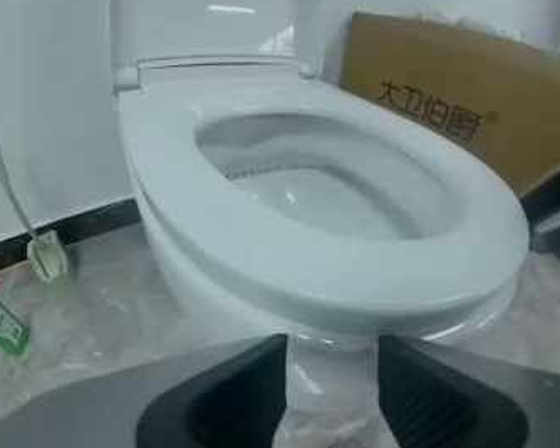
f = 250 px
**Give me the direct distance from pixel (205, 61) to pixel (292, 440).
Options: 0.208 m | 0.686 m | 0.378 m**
0.686 m

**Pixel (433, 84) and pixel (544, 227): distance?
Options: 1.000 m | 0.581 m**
0.581 m

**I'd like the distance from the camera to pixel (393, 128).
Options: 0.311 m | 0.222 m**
0.311 m

